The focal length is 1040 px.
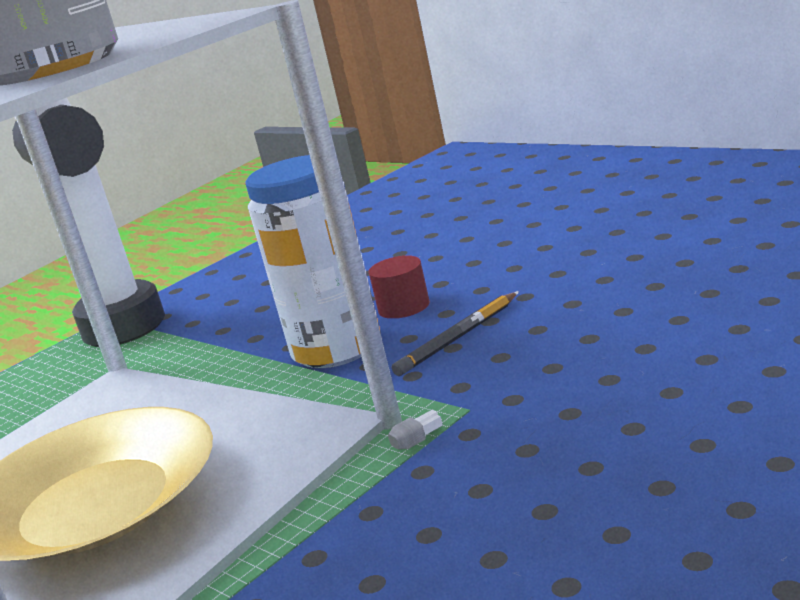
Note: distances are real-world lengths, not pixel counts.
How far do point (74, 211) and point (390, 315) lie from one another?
0.287 m

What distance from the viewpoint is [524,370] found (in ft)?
2.362

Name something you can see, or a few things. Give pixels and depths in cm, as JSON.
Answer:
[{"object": "pencil", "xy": [451, 334], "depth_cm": 78.0}, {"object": "plug", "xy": [414, 430], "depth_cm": 65.2}]

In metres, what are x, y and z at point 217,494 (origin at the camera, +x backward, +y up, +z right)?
(-0.641, -0.120, -0.112)

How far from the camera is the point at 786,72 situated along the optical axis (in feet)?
3.242

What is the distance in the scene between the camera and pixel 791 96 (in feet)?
3.264

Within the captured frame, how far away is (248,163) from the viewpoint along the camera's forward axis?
464.8 cm

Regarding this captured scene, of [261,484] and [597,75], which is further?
[597,75]

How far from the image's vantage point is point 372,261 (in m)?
0.984

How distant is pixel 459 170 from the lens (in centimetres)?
119.7

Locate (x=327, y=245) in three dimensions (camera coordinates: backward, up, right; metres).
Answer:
(-0.749, 0.039, -0.052)

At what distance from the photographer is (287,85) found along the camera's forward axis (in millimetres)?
4848

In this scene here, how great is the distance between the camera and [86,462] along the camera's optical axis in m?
0.704

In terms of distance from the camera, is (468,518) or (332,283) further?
(332,283)

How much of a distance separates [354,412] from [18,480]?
226 mm

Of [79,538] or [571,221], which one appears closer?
[79,538]

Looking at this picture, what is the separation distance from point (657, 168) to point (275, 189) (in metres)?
0.476

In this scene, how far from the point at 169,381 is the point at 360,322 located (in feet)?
0.744
